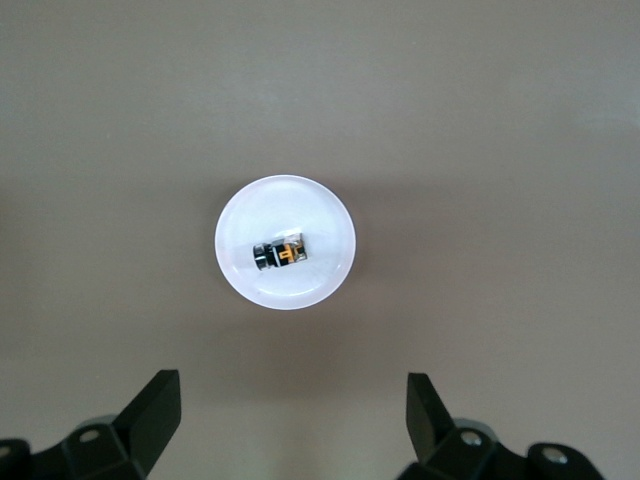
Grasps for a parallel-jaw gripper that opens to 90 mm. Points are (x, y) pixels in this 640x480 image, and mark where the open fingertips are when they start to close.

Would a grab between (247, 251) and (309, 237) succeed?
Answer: Yes

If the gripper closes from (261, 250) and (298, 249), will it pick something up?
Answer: No

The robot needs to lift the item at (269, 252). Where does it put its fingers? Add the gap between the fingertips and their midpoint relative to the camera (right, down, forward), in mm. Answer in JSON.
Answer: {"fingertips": [[275, 232], [284, 267]], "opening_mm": 50, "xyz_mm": [-57, 12, 524]}

